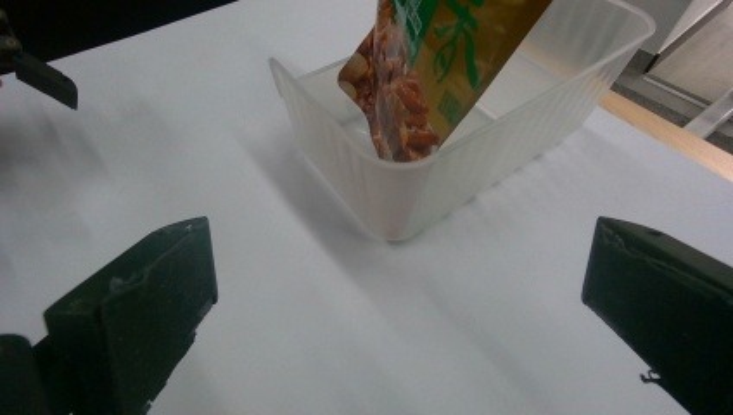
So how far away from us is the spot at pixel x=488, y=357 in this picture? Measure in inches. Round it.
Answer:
Estimated at 8 in.
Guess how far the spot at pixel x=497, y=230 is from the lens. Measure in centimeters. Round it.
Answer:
Roughly 26 cm from the viewpoint.
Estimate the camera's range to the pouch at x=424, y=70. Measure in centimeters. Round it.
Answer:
About 19 cm from the camera.
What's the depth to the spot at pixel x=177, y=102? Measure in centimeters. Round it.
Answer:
Roughly 34 cm.
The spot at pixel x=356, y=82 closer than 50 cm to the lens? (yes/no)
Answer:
Yes.
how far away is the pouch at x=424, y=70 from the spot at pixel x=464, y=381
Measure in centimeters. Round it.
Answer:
Around 17 cm, point to point.
